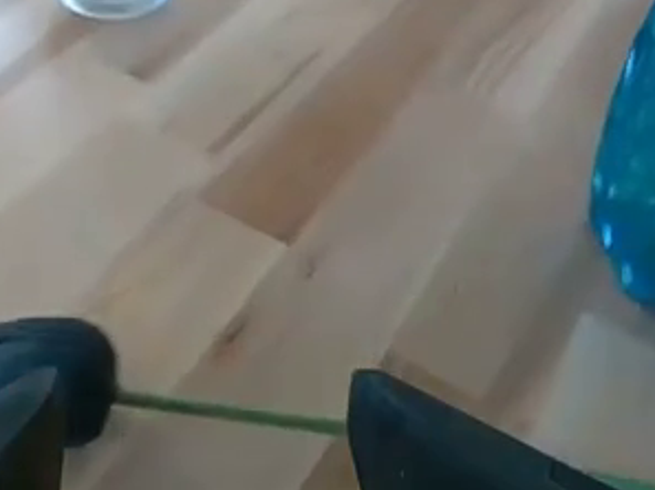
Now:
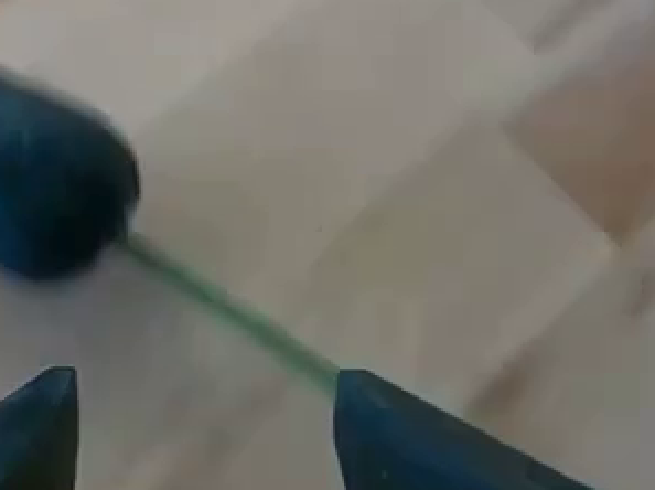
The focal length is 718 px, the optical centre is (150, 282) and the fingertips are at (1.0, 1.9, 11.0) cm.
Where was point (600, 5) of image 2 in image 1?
[249, 123]
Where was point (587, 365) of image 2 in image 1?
[281, 313]
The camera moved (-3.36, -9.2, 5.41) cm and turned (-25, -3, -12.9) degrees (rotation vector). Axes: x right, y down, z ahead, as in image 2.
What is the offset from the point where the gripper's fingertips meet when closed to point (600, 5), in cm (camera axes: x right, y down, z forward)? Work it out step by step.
In image 1: (249, 123)
Lens distortion: small
Corrected for the turn = (249, 123) rotated by (25, 3, 12.9) degrees = (396, -229)
Shift in y = -229 - 5 = -234 px
Pixels from centre = -229 - 282 = -511 px
Depth = (focal length · move down - pixels from centre · move ahead) / shift = (718 · (-9.2) - (-511) · 5.41) / (-234) = (-6605.6 - (-2764.51)) / (-234) = -3841.09 / (-234) = 16.4 cm
Right of the camera ≈ 10.4 cm
Down from the camera ≈ -6.5 cm
From the fingertips = (right, down, depth) - fingertips = (10.4, -6.5, 16.4) - (1.0, 1.9, 11.0) = (9.4, -8.4, 5.4) cm
Is that point where the fingertips would close? no
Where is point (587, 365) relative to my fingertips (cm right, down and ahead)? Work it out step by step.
In image 1: (281, 313)
Lens distortion: small
Corrected for the turn = (281, 313) rotated by (25, 3, 12.9) degrees = (358, 23)
Shift in y = 23 - 365 = -342 px
Pixels from centre = 23 - 282 = -259 px
Depth = (focal length · move down - pixels from centre · move ahead) / shift = (718 · (-9.2) - (-259) · 5.41) / (-342) = (-6605.6 - (-1401.19)) / (-342) = -5204.41 / (-342) = 15.2 cm
Right of the camera ≈ 9.4 cm
Down from the camera ≈ 1.8 cm
From the fingertips = (right, down, depth) - fingertips = (9.4, 1.8, 15.2) - (1.0, 1.9, 11.0) = (8.4, -0.1, 4.2) cm
Is that point where the fingertips would close? no
